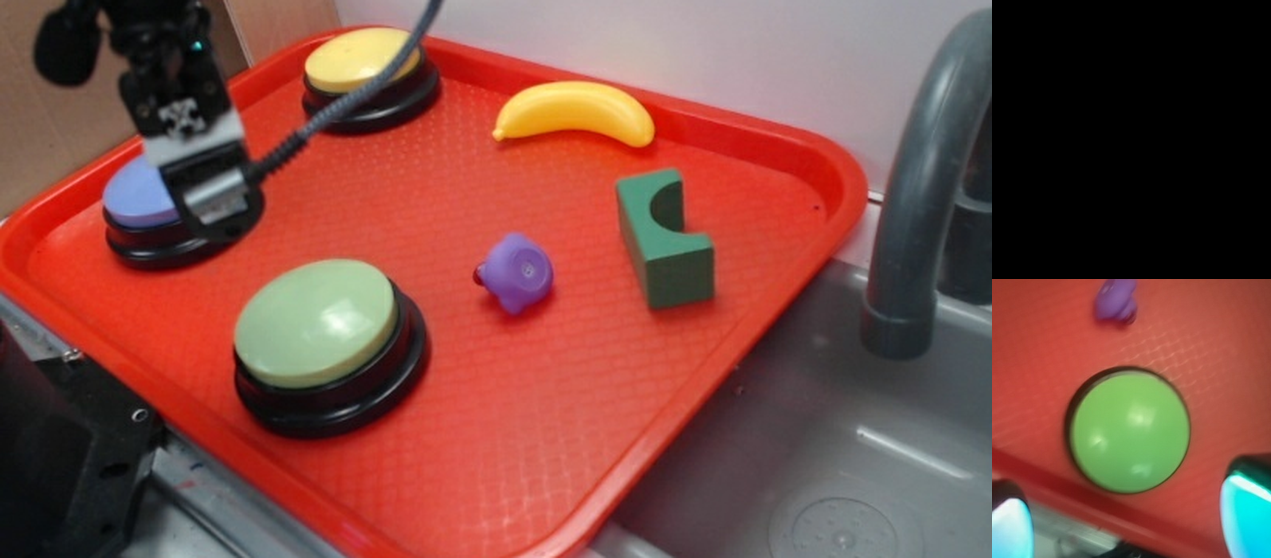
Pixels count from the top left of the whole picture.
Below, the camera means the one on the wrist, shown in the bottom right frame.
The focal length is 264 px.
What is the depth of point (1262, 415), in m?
0.196
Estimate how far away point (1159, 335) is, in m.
0.191
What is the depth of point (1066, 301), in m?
0.186
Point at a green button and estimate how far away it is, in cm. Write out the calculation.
Position in the image: (1128, 430)
Opposite edges: (1064, 430), (1190, 430)
Apparent span = 1190 - 1064 = 126 px
Real span: about 7.6 cm
Depth = focal length * real span / apparent span = 264 * 7.6 / 126 = 15.9 cm
